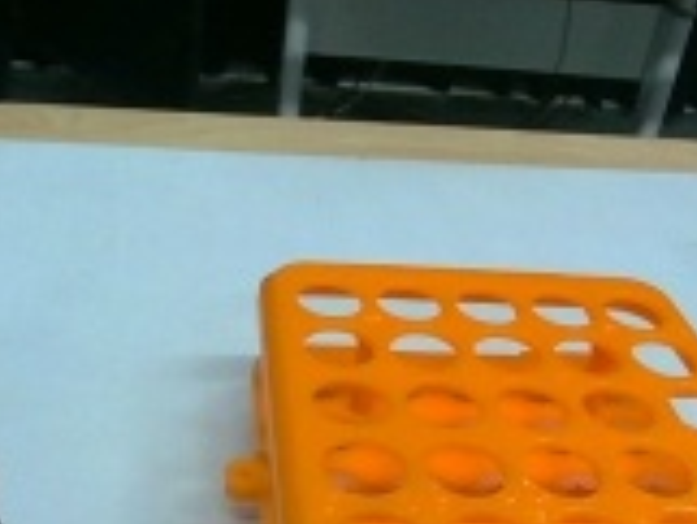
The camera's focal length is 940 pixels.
Query: What depth would a depth sensor at the camera report for point (435, 188) (centimeters)? Format: JSON
Result: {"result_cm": 45.1}
Query: What depth would a depth sensor at the camera report for point (300, 253) (centimeters)? Format: JSON
Result: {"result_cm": 37.9}
Query: What depth would a depth sensor at the camera report for point (296, 179) (centimeters)? Format: JSON
Result: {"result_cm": 43.7}
Query: What depth would a depth sensor at the camera report for point (274, 2) (centimeters)? Format: JSON
Result: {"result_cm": 224.6}
